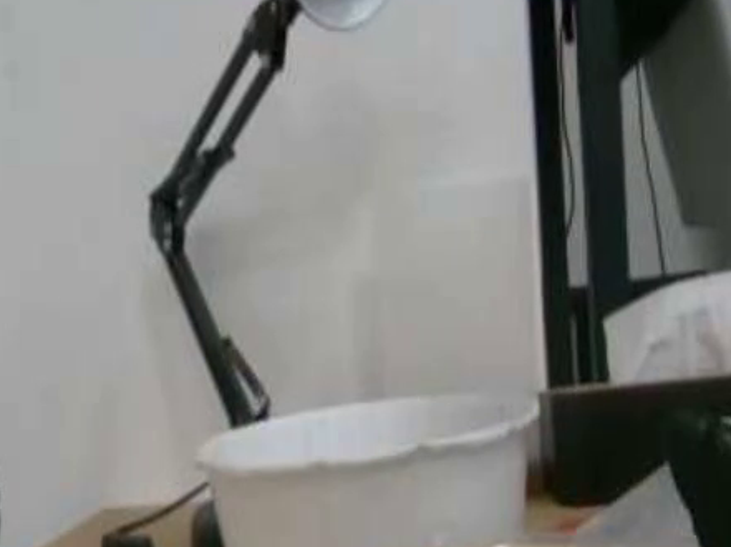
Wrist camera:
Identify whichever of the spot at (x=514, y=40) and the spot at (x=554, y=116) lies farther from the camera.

spot at (x=554, y=116)

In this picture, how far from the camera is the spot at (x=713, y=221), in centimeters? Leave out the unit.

151.2

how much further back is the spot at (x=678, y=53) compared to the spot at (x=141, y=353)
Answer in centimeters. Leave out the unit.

58.3

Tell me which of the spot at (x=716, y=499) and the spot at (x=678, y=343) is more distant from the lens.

spot at (x=678, y=343)

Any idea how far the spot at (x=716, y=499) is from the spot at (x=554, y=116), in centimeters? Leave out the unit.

140.2

